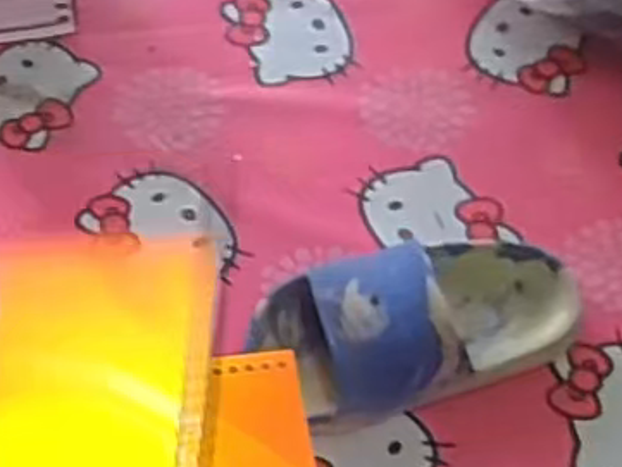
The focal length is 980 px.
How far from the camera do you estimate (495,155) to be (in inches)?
24.03

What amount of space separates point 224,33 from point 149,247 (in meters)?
0.164

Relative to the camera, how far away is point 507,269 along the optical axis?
552 mm

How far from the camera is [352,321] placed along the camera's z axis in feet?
1.616

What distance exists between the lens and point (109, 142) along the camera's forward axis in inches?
22.93

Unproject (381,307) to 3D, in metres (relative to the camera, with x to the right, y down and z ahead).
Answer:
(0.033, 0.037, 0.492)

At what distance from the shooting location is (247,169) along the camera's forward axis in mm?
584

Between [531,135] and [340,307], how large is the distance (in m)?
0.193

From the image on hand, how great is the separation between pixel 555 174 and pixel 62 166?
289 mm

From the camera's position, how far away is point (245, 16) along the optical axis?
643 mm

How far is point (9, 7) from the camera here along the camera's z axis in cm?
59.2

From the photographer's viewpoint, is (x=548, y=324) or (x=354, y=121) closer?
(x=548, y=324)

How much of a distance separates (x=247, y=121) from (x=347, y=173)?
6.9 cm

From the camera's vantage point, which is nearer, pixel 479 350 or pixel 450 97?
pixel 479 350

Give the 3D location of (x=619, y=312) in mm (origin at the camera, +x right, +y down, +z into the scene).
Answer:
(165, 44, 568)

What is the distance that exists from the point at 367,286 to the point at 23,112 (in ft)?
0.800

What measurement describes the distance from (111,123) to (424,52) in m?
0.204

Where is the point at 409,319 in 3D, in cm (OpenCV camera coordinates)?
(4.6, 4.2, 48.7)

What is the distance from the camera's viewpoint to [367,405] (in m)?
0.494

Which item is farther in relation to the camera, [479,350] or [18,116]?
[18,116]

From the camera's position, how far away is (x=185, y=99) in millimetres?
606
